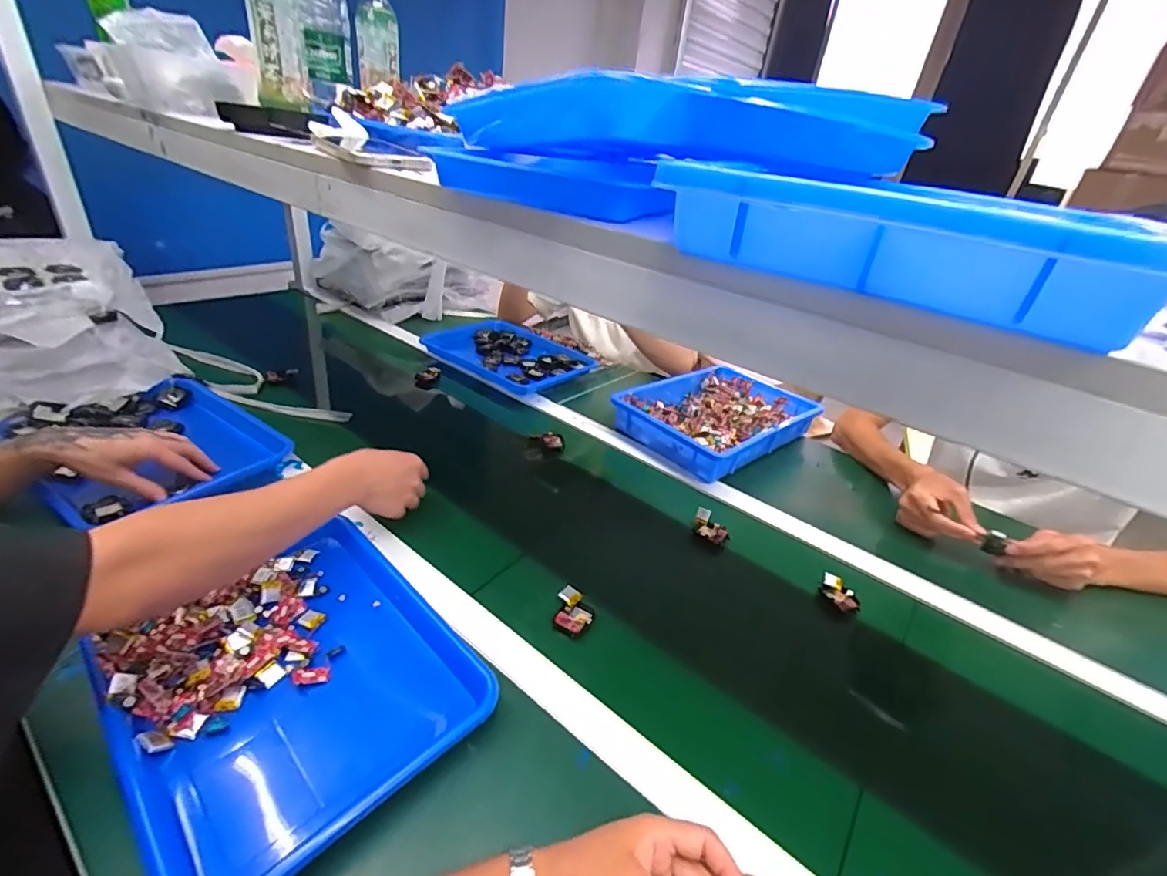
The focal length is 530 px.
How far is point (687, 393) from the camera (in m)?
0.985
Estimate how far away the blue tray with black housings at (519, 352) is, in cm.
119.4
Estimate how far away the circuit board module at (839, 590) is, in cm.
66.9
